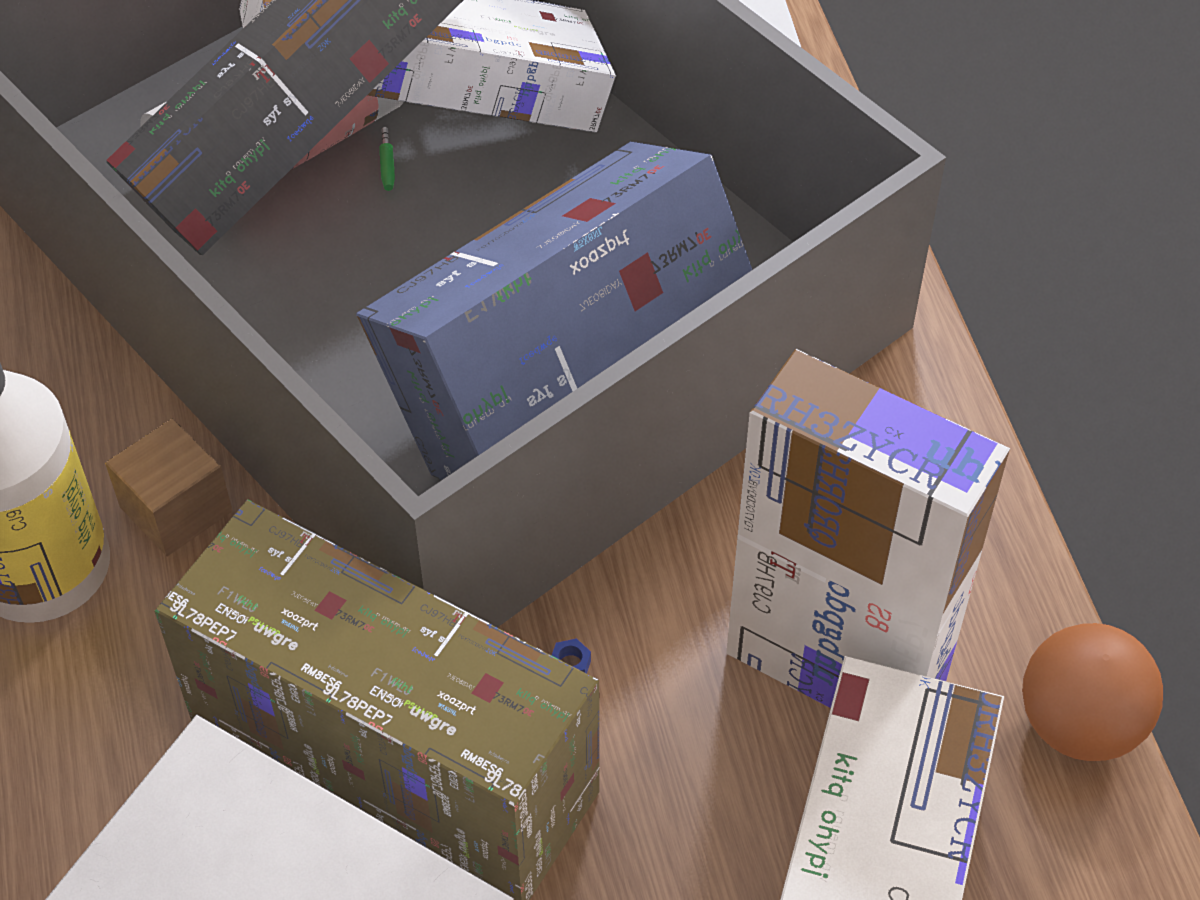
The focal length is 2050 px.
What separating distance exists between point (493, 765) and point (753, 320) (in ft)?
0.786

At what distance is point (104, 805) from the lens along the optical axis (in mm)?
864

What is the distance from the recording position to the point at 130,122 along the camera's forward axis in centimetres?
109.5

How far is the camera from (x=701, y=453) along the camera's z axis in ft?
3.092

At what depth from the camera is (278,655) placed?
31.29 inches

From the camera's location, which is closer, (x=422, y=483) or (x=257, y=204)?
(x=422, y=483)

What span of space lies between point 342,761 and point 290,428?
14.5 centimetres

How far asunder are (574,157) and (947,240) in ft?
3.786

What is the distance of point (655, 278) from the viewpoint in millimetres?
928

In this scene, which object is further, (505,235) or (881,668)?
(505,235)

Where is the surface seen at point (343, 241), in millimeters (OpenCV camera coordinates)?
(-131, -106, 1045)

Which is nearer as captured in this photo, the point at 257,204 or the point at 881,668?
the point at 881,668

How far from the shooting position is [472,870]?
0.831 metres

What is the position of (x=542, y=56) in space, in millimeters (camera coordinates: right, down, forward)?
(-28, -191, 994)

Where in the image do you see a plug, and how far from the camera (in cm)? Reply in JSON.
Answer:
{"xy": [387, 161], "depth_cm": 106.8}

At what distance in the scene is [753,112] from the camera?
1.008 metres

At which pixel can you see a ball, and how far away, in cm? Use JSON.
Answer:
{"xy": [1092, 692], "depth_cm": 83.5}

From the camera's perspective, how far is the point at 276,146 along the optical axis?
932 mm

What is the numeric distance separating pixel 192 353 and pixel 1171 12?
5.703 feet
